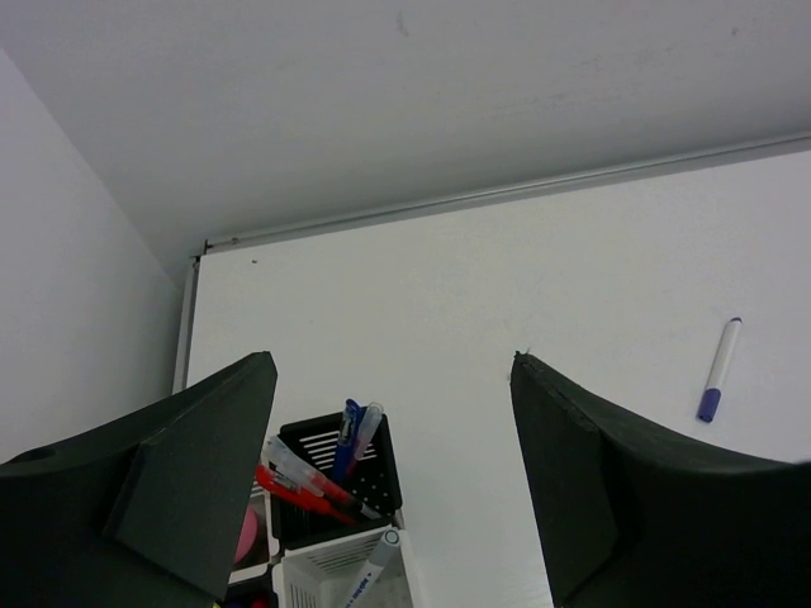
Suppose an object were set at the exact midpoint of the slim clip pen near (350, 421) and the white marker near (711, 398). Would it show up left of the slim clip pen near (350, 421) in the image?
no
Counting the red pen near (299, 497) and the white marker near (711, 398), how many lie further right in the image than the white marker near (711, 398): none or one?
none
Sideways bump of the red pen near (299, 497) with the gripper: trailing edge is left or right, camera view?
right
In top-left-origin pixel coordinates, is the y of the red pen near (299, 497) minus the y of the white marker near (711, 398) negative or positive?
positive
